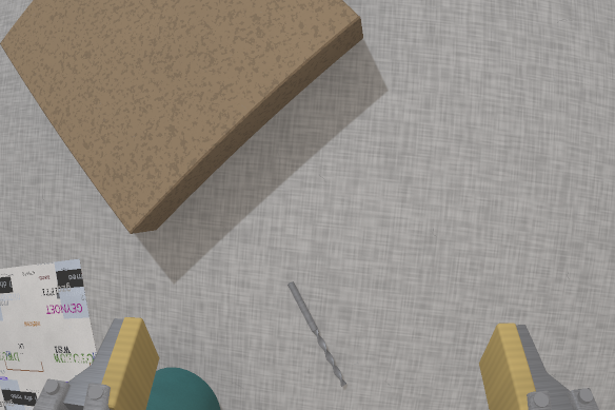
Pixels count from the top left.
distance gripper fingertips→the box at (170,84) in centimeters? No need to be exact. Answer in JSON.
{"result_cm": 13}
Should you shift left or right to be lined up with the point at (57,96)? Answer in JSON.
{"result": "left"}
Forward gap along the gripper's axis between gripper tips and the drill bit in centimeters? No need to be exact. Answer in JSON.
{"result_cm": 5}
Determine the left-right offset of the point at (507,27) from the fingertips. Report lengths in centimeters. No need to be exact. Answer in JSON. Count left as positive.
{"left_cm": -8}
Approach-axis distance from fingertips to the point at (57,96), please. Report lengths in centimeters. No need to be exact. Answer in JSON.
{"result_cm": 11}
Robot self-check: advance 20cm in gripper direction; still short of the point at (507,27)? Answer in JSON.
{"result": false}
